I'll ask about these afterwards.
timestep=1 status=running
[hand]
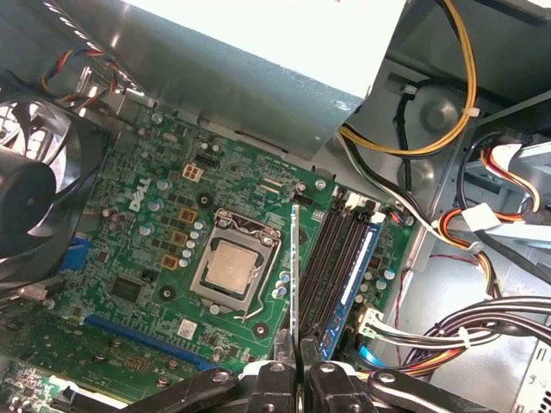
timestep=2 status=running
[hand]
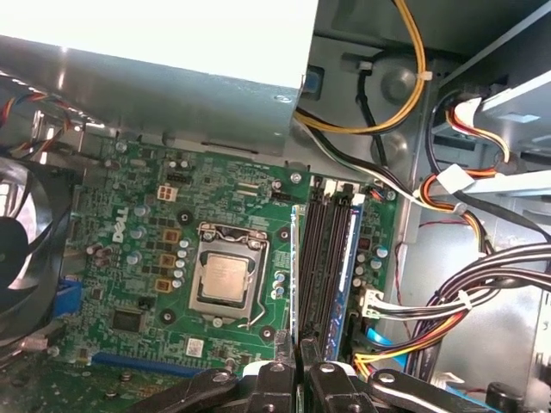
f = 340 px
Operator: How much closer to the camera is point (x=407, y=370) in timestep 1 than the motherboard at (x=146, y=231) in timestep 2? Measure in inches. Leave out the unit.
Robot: 1.8
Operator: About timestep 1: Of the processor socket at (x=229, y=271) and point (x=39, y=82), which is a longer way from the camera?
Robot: processor socket at (x=229, y=271)
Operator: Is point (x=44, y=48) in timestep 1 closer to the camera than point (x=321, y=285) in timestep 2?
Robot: yes
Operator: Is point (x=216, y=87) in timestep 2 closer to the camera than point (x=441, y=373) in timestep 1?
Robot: yes
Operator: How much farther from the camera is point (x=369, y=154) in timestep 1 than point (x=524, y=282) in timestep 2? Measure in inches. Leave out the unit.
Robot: 3.2
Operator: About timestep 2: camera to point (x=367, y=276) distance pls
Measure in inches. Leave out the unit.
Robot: 10.1
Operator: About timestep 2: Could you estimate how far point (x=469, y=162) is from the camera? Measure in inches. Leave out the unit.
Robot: 10.5
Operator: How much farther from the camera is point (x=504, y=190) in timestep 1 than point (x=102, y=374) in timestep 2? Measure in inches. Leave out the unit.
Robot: 1.6
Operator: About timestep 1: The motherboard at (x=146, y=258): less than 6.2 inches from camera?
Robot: no
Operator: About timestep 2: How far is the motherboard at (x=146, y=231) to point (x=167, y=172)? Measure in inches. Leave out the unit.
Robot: 1.9
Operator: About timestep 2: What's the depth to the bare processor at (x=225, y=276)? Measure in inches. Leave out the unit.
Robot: 9.8
